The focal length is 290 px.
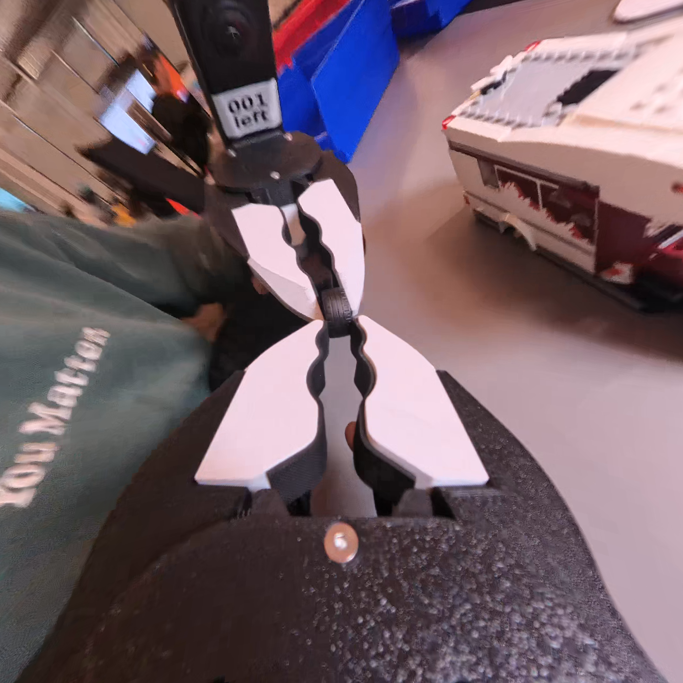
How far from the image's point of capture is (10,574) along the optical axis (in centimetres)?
12.8

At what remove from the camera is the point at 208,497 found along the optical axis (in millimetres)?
60

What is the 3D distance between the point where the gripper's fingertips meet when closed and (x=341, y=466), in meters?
0.10

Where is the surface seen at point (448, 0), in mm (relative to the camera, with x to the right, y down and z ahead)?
(162, -516, 433)

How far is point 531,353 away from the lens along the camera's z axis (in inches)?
6.17

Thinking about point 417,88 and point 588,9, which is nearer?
point 588,9

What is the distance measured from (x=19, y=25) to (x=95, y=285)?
746.4 cm

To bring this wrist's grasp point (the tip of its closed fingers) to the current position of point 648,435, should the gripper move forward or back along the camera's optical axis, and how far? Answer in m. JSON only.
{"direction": "back", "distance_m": 0.028}

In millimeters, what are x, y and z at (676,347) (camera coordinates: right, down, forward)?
(146, 2, 125)

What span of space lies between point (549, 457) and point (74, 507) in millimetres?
244

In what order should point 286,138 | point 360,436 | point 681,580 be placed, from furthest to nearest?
point 286,138
point 681,580
point 360,436

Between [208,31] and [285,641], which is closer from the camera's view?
[285,641]

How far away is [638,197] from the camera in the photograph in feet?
0.33

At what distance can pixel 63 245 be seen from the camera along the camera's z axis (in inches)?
10.69

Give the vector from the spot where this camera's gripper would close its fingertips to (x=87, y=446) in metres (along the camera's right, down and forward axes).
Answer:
(-0.155, 0.073, 0.032)

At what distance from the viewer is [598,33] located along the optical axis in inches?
9.82

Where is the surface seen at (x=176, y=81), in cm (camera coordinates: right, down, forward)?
(-140.8, -222.1, 245.3)

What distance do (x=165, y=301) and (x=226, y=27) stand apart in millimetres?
301

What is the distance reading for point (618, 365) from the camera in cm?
13.3

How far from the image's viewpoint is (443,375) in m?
0.09

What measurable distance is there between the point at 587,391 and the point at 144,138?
6965 millimetres

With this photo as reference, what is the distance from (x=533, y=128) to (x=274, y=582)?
0.19m

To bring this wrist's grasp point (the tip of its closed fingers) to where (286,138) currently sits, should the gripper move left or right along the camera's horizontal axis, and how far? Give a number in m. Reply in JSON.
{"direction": "left", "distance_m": 0.038}

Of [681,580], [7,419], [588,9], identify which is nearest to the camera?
[681,580]

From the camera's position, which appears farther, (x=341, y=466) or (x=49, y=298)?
(x=49, y=298)

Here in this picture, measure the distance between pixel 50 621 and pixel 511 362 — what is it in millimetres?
255

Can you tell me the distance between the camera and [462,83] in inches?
13.43
